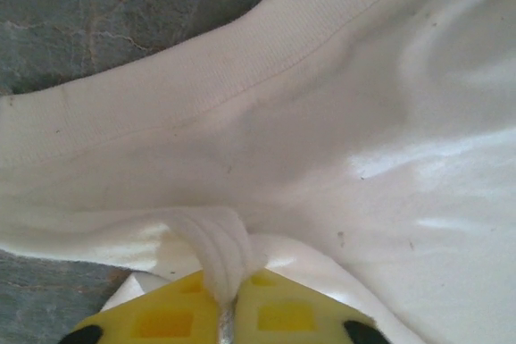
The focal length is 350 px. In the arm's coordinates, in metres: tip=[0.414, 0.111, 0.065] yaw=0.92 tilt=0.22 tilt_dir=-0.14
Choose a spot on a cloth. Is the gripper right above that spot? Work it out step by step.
Cloth: at (324, 140)
Where the gripper would land: (217, 173)
Gap right in the image ≈ 0.038 m
Gap up in the image ≈ 0.013 m
Image right, in the arm's axes = (cos(yaw), sin(yaw)) = (cos(0.92), sin(0.92)) = (0.606, 0.796)
Image up, in the arm's axes = (-sin(yaw), cos(yaw)) = (-0.796, 0.606)
Move = gap right × image right + gap up × image up = 0.038 × (0.606, 0.796) + 0.013 × (-0.796, 0.606) = (0.013, 0.038) m
Target = tip + move = (0.414, 0.111) + (0.013, 0.038) = (0.427, 0.149) m
Length of the move = √(0.013² + 0.038²) = 0.040 m
Lined up (within 0.02 m)? 0.040 ≥ 0.02, so no
